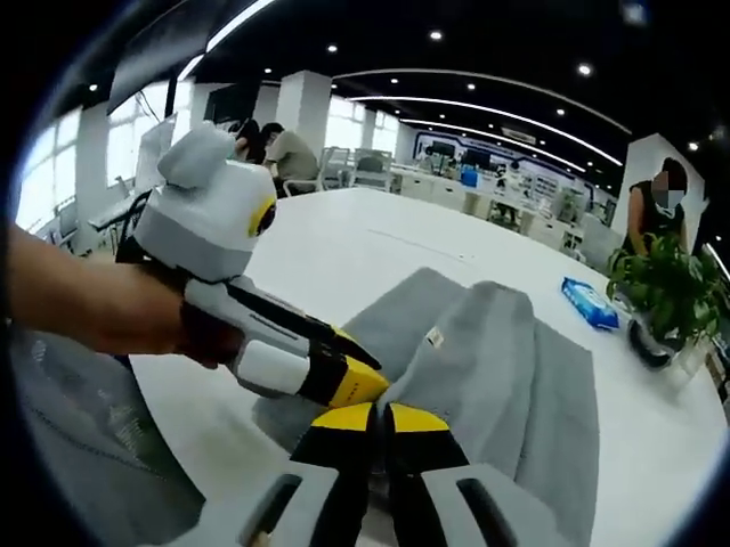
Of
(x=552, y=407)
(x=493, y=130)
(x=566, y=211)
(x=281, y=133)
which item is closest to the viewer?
(x=552, y=407)

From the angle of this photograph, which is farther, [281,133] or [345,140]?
[345,140]

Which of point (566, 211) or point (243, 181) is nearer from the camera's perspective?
point (243, 181)

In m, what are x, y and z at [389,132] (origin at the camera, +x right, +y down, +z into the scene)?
(0.410, -4.308, 5.514)

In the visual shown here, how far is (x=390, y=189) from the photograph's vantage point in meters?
2.68

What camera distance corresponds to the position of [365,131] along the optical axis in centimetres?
500.6

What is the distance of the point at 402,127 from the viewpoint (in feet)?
17.83

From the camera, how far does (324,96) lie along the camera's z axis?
10.529ft

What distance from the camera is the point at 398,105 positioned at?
186.98 inches

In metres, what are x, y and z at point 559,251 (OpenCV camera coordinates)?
(2.041, -0.443, 2.063)

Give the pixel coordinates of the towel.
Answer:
(502, 377)

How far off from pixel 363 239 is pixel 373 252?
0.07 metres

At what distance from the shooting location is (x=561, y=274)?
588mm

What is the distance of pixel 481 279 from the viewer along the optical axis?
44.6 cm

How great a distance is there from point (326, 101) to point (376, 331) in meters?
4.71

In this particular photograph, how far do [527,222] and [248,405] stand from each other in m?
2.93

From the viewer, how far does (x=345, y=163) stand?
267.9 cm

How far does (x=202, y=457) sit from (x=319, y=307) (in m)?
0.23
